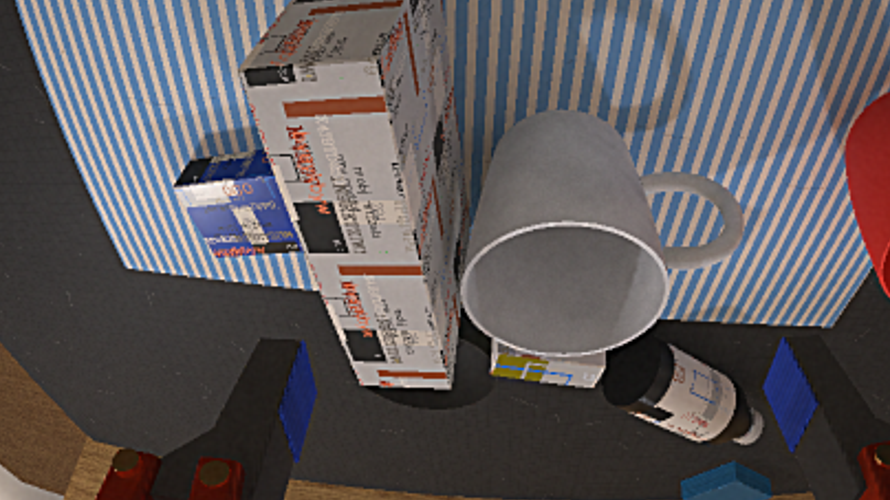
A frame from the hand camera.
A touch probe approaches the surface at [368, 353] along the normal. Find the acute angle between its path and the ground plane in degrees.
90 deg
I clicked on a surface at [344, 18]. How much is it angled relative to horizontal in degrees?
90 deg
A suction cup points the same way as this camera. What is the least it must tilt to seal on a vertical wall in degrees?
43 deg
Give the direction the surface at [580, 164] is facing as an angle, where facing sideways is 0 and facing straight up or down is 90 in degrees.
5 deg
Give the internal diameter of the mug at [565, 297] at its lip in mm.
86 mm
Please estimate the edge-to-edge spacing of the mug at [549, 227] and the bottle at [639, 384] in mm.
107 mm
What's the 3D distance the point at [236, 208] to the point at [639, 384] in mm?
274 mm
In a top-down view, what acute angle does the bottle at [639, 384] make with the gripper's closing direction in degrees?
36 deg
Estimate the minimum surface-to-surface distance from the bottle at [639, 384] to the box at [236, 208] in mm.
215 mm
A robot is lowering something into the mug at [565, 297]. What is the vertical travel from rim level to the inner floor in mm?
80 mm
